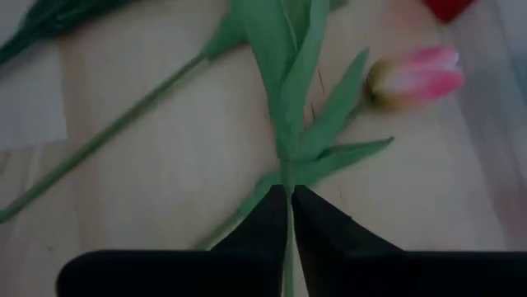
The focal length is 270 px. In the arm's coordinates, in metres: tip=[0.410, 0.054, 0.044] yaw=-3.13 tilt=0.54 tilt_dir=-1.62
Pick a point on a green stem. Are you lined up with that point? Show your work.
Green stem: at (290, 157)
Spot straight below the gripper: (280, 196)
Gap right in the picture ≈ 0.006 m
Gap up in the picture ≈ 0.023 m
Picture right, in the arm's axes = (cos(yaw), sin(yaw)) = (cos(-3.13), sin(-3.13)) = (-1.000, -0.012)
Picture up, in the arm's axes = (-sin(yaw), cos(yaw)) = (0.012, -1.000)
Move = gap right * picture right + gap up * picture up = 0.006 * (-1.000, -0.012) + 0.023 * (0.012, -1.000) = (-0.006, -0.023) m
Target = tip + move = (0.410, 0.054) + (-0.006, -0.023) = (0.404, 0.031) m
Distance to move = sqrt((-0.006)^2 + (-0.023)^2) = 0.024 m
Lined up (within 0.02 m)? 0.024 >= 0.02, so no
